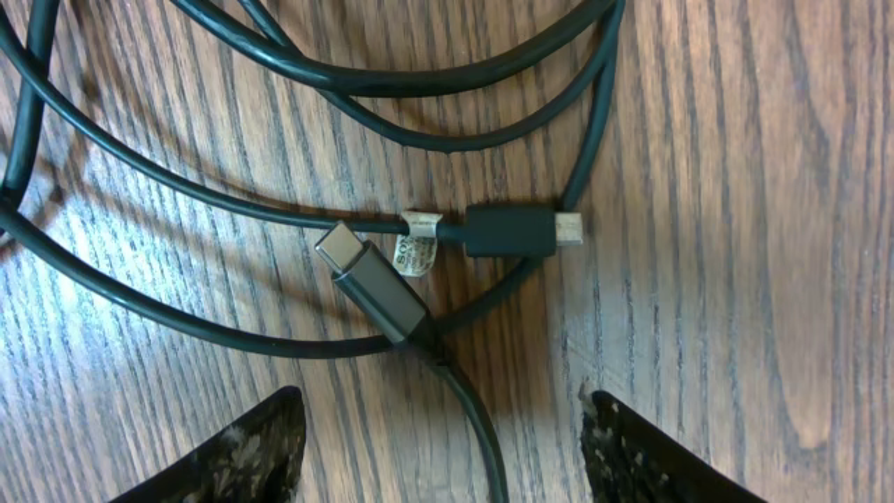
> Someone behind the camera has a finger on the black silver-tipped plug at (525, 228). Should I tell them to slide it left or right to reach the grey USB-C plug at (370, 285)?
Left.
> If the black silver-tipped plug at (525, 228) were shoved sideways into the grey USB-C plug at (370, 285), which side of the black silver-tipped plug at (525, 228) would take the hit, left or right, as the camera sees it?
Left.
